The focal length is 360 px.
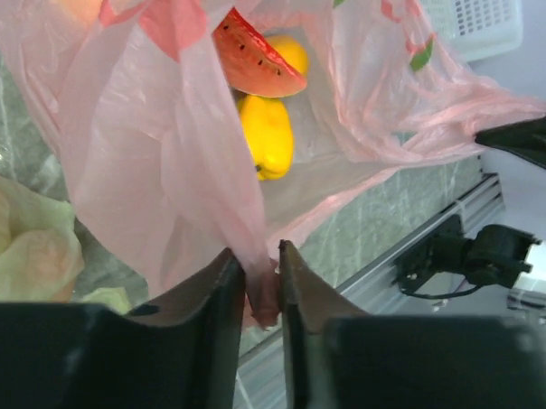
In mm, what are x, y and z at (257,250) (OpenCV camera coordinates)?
(-5, 16, 122)

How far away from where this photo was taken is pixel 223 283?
0.10 metres

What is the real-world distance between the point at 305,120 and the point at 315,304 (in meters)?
0.34

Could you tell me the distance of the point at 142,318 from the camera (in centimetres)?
6.8

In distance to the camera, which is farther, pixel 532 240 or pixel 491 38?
pixel 491 38

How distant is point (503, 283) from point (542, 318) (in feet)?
1.29

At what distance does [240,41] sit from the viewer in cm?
30.6

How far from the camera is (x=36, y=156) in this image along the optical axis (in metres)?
0.29

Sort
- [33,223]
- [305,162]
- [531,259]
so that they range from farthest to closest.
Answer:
[531,259] → [305,162] → [33,223]

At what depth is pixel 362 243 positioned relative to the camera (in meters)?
0.52

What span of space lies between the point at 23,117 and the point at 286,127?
0.748 ft

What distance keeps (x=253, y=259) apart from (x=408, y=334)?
0.09 meters

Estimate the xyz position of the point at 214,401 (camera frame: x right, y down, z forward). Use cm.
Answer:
(-1.2, 4.2, 7.5)

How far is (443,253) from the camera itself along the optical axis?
579mm

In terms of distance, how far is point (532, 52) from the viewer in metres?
0.64

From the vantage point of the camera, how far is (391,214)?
1.828ft

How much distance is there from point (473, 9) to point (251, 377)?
694 mm

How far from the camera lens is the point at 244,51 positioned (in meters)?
0.31

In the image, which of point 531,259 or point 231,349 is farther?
point 531,259

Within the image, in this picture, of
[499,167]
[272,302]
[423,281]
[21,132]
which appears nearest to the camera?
[272,302]

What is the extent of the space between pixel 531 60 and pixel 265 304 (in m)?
0.77

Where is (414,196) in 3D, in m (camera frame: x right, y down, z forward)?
(0.238, -0.014, 0.592)
